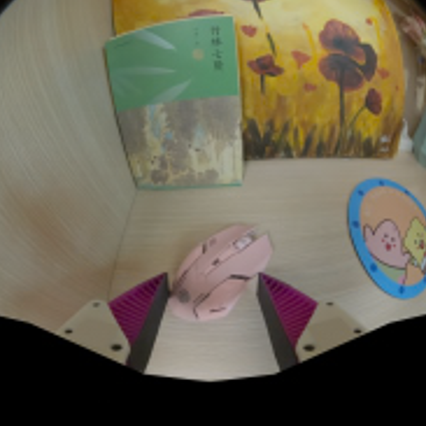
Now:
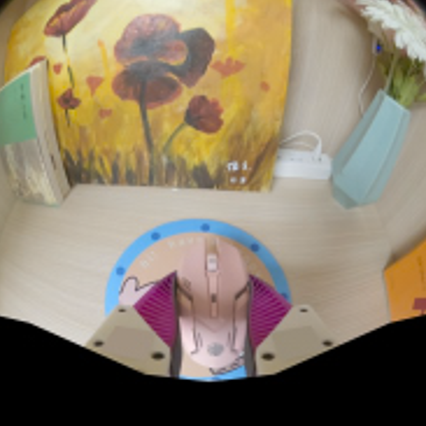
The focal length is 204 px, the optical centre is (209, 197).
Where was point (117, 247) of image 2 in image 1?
[340, 207]
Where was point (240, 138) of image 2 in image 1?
[388, 119]
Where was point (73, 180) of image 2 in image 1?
[250, 155]
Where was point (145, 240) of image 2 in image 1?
[356, 197]
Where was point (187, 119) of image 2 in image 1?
[366, 103]
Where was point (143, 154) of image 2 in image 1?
[335, 128]
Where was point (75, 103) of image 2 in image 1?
[276, 71]
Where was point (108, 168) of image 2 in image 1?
[301, 140]
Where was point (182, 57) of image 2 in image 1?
[363, 60]
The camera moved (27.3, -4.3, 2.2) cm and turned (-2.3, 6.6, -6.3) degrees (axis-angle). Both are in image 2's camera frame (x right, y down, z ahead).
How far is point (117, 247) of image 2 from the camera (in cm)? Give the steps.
In image 1: (340, 207)
Lens distortion: too large to triangulate
Estimated depth ≈ 24.2 cm
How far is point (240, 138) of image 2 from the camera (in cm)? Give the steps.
In image 1: (388, 119)
Lens distortion: too large to triangulate
Estimated depth ≈ 24.4 cm
